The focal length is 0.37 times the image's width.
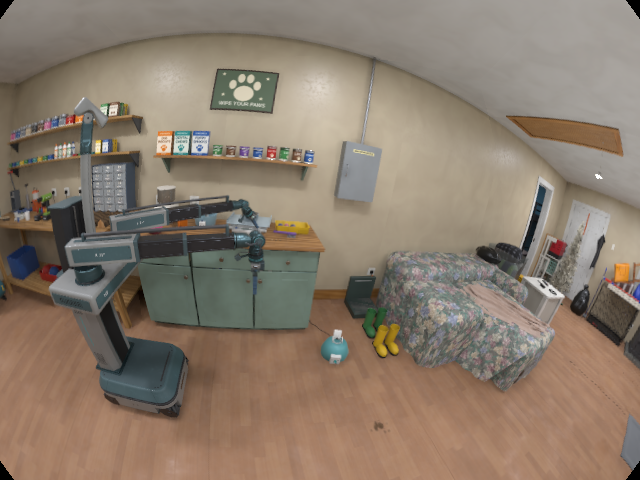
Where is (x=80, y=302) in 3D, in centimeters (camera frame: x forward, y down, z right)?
(50.7, 22.7, -86.8)

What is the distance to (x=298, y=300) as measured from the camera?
1786mm

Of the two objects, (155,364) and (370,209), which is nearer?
(155,364)

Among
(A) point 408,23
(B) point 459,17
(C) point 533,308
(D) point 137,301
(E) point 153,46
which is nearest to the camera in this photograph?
(B) point 459,17

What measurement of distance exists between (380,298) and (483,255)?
4.942 feet

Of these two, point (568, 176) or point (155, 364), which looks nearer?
point (155, 364)

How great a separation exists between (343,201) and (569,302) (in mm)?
5555

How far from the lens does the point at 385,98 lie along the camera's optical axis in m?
1.851

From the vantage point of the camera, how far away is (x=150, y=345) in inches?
44.64

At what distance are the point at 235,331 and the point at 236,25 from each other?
8.319 ft

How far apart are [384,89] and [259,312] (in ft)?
7.381

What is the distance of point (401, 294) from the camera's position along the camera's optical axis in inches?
81.02

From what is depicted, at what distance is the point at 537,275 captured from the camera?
3.609m

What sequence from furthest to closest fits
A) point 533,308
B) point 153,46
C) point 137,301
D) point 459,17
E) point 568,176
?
point 568,176
point 533,308
point 137,301
point 153,46
point 459,17

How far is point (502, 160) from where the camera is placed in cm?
243.4

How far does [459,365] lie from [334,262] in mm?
1615

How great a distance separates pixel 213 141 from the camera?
1.675 m

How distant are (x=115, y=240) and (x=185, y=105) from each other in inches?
57.28

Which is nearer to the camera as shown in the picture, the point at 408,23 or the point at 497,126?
the point at 408,23

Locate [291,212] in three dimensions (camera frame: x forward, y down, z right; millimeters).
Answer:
(2067, -245, -254)

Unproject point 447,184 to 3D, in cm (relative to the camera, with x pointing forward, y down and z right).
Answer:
(234.8, -63.2, 145.2)

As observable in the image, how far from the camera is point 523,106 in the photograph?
1.441 meters

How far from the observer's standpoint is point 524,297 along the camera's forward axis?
1.905 metres
